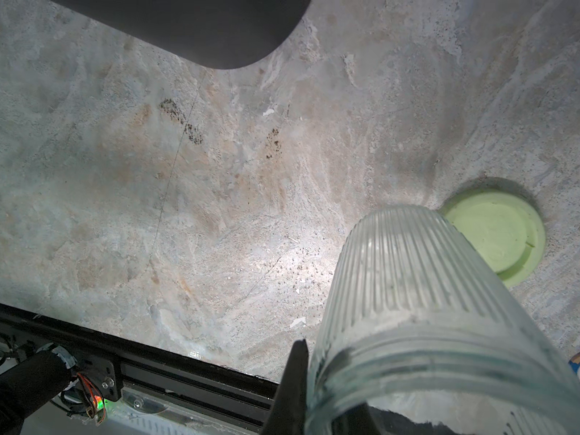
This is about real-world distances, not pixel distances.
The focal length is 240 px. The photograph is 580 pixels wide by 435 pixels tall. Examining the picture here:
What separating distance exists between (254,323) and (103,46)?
0.32 meters

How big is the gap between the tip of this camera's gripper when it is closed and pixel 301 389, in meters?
0.03

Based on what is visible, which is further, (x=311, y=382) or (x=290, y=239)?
(x=290, y=239)

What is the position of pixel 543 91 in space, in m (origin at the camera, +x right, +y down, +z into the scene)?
(0.191, -0.089, 0.163)

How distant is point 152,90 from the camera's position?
26.8 cm

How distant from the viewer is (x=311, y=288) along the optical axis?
259 mm

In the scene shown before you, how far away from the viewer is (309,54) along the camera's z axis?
21.2 centimetres

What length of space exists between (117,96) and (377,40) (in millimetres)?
271

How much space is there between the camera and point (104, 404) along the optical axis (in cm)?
39.1

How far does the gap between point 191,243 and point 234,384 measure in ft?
0.57

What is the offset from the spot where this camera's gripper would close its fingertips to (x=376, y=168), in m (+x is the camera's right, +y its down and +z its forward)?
(0.067, -0.091, 0.118)

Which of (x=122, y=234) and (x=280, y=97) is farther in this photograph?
(x=122, y=234)

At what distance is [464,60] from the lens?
0.18 m

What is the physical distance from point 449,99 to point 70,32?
1.260 ft

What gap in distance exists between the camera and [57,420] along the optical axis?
1.494ft

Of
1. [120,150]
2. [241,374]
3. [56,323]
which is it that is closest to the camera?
[120,150]

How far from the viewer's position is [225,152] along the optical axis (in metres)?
0.26

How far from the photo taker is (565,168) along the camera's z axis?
0.17 metres

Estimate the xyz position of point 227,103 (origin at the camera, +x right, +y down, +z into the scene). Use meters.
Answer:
(-0.059, -0.104, 0.245)

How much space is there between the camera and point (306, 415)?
0.215 ft

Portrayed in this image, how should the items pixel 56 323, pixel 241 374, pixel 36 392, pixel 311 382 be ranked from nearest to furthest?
pixel 311 382
pixel 241 374
pixel 36 392
pixel 56 323

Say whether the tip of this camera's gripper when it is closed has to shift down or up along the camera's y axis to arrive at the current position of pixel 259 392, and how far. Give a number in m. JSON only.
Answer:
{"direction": "down", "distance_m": 0.152}

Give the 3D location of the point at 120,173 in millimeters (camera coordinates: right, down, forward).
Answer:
(-192, -47, 303)

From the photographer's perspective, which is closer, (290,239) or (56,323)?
(290,239)

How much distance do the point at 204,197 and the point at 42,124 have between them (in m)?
0.22

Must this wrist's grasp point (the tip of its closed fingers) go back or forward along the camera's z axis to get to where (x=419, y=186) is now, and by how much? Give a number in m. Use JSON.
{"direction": "forward", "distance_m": 0.109}

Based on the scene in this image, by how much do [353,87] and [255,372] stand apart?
0.31 meters
